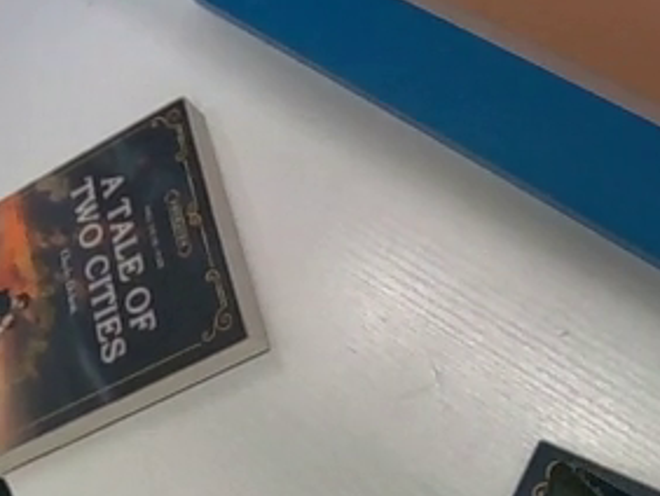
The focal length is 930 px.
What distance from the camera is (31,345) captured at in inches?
18.25

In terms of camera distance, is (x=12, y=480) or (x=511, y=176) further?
(x=12, y=480)

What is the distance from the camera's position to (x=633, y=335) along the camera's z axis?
1.215ft

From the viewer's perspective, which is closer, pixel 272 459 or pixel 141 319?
pixel 272 459

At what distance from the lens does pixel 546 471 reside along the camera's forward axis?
1.161 feet

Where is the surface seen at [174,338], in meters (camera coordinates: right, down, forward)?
(-0.073, 0.042, 0.430)

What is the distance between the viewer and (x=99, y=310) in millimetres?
454

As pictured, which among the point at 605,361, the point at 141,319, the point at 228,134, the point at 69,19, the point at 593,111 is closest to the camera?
the point at 605,361

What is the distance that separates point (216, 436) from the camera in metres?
0.427

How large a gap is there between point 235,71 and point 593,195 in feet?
0.676

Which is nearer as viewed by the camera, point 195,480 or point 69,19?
point 195,480

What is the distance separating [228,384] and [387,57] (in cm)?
17.3

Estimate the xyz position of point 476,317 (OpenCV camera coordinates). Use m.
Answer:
(0.063, 0.030, 0.399)

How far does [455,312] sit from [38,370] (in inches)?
8.26

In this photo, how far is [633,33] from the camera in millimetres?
260

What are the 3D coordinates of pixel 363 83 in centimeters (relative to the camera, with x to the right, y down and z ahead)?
(1.6, -7.7, 45.6)

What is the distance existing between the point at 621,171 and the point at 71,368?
0.884 feet

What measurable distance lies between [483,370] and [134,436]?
175 mm

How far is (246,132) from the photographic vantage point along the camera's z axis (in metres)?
0.484

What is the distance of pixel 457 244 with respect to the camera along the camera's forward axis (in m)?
0.415

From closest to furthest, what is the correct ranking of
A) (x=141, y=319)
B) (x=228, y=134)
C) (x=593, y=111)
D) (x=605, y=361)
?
(x=605, y=361) → (x=593, y=111) → (x=141, y=319) → (x=228, y=134)

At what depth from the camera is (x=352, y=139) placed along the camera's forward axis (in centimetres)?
45.7

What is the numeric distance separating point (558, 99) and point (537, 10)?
142 mm
